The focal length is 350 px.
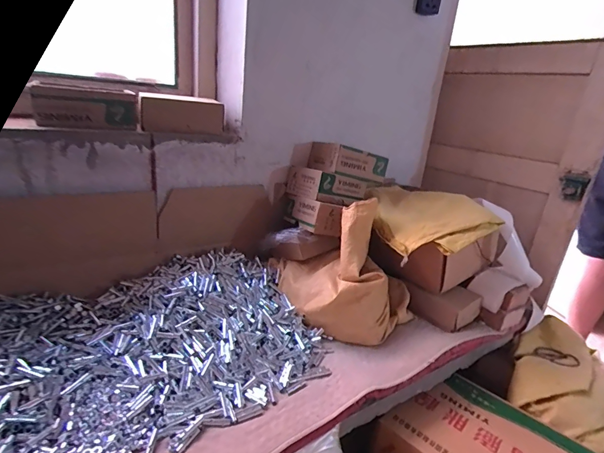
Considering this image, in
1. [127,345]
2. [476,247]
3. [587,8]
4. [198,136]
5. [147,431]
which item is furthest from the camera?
[587,8]

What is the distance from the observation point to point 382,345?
82.1 centimetres

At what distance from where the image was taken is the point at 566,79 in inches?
39.93

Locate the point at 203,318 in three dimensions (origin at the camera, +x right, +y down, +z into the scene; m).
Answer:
(-0.196, 0.184, 0.707)

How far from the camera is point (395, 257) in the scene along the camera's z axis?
88.0cm

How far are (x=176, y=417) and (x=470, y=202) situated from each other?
0.84 metres

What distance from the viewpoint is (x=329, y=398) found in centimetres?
63.9

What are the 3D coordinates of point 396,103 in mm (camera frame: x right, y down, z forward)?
(317, -411, 1185)

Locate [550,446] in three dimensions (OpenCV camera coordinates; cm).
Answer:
(50.3, 44.6, 71.8)

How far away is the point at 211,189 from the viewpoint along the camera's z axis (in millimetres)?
862

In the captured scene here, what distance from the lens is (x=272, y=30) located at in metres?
0.85

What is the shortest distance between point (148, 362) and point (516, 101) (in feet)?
4.06

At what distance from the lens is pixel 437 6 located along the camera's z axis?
1.06 meters

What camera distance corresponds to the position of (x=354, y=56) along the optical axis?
1.04 metres

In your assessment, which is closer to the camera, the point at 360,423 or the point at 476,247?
the point at 360,423

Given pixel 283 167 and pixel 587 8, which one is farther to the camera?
pixel 587 8

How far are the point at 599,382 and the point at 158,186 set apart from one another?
3.699ft

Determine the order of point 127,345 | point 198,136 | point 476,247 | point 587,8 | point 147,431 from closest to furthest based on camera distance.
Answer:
point 147,431 → point 127,345 → point 198,136 → point 476,247 → point 587,8

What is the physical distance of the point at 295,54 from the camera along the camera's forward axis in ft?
3.00

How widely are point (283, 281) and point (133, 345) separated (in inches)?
13.69

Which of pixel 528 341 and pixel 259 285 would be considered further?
pixel 528 341

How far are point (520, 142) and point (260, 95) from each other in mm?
828

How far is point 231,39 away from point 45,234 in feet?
2.02
